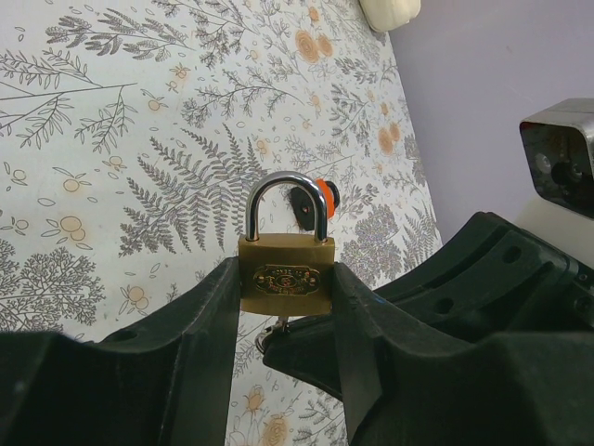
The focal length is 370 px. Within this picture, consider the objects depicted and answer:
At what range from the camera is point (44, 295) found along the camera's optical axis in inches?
8.02

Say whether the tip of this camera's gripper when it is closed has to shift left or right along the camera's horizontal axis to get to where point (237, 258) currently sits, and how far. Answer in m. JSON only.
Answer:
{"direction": "left", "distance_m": 0.019}

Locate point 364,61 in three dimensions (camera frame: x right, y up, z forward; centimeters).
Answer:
(10.8, 23.7, 52.3)

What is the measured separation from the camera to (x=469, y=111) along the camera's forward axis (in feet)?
1.909

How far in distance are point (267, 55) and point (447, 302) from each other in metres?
0.316

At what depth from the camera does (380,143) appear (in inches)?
20.54

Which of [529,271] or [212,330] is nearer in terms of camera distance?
[212,330]

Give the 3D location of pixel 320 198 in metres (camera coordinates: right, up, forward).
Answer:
(0.011, 0.010, 0.131)

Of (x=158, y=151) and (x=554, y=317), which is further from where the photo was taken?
(x=158, y=151)

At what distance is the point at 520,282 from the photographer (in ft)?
0.440

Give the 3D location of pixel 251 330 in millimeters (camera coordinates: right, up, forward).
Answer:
(-8, -23, 81)

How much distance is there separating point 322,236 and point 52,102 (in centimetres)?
19.7

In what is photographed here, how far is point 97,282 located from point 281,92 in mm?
258

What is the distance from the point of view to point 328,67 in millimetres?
450

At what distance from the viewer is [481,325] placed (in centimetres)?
14.5

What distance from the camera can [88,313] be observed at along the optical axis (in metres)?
0.219

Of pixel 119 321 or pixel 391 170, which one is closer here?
pixel 119 321

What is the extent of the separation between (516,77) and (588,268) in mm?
511

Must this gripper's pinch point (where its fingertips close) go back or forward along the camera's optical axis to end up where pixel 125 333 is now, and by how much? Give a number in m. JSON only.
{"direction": "back", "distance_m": 0.073}

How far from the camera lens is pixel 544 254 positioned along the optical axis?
133 millimetres

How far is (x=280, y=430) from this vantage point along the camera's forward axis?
311mm

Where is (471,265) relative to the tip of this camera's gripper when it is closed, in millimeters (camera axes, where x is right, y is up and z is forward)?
(82, 1, 11)

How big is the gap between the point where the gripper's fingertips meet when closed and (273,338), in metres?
0.038

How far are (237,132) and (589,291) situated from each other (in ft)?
0.898

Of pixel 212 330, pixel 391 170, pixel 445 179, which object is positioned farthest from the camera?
pixel 445 179

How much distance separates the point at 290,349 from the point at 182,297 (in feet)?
0.255

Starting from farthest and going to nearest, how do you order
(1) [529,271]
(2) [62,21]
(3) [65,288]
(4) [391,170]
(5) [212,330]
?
(4) [391,170]
(2) [62,21]
(3) [65,288]
(1) [529,271]
(5) [212,330]
